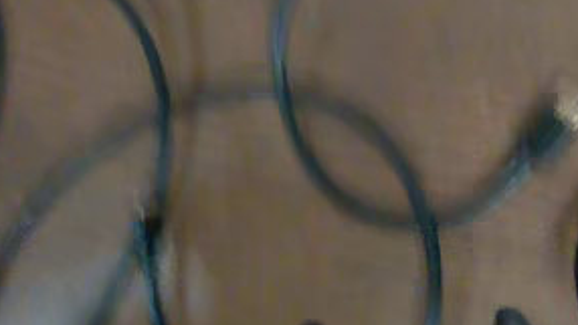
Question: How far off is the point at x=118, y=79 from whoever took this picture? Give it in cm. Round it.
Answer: 33 cm

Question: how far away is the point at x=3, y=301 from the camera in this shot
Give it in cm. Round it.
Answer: 36 cm

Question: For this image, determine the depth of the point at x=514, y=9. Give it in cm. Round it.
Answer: 25 cm

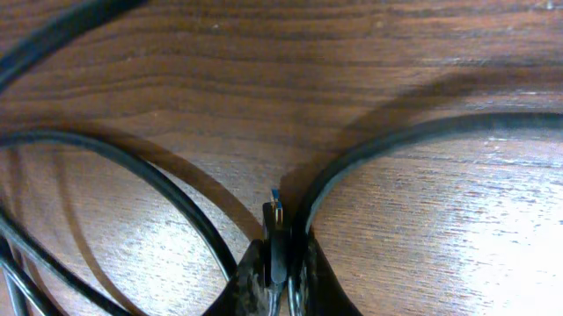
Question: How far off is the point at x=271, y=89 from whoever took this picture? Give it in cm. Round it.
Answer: 8 cm

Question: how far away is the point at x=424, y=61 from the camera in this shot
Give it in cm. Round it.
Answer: 7 cm

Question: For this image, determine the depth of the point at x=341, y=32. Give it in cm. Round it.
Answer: 7 cm

